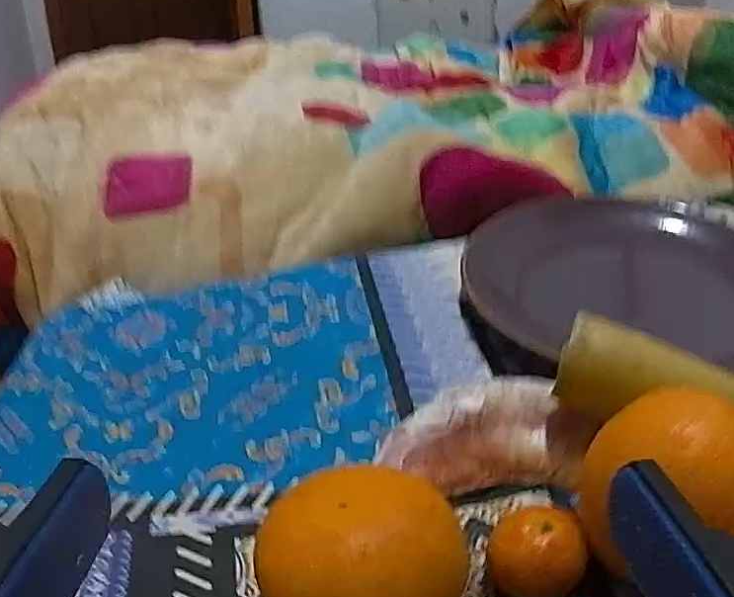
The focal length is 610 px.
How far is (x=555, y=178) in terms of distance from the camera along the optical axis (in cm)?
55.5

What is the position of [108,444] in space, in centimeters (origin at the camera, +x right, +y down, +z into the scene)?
(-11.6, 6.6, 25.0)

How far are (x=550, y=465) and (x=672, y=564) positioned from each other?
134mm

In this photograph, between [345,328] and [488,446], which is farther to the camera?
[345,328]

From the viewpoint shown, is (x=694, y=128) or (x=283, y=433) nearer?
(x=283, y=433)

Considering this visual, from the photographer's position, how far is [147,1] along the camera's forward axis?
229.9cm

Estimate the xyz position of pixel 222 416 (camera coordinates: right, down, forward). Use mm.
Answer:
(-64, 53, 263)

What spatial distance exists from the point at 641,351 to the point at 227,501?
164 mm

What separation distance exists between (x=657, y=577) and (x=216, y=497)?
0.175 m

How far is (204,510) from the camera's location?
0.218 meters

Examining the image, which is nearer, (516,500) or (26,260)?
(516,500)

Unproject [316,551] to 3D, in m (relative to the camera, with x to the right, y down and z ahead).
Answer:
(-0.013, 0.067, 0.152)

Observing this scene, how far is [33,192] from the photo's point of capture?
1.913 feet

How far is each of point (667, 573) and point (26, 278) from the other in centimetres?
63.1

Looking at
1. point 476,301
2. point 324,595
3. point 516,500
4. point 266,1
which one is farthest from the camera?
point 266,1

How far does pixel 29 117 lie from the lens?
642 mm

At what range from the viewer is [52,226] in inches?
22.55

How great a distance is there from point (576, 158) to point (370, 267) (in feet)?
1.143

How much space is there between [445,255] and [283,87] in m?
0.537

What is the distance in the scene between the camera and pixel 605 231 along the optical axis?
0.361 m

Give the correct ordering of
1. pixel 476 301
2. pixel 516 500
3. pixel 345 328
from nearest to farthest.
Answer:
pixel 516 500
pixel 476 301
pixel 345 328

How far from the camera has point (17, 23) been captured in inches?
83.43

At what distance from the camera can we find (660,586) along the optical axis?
0.288ft
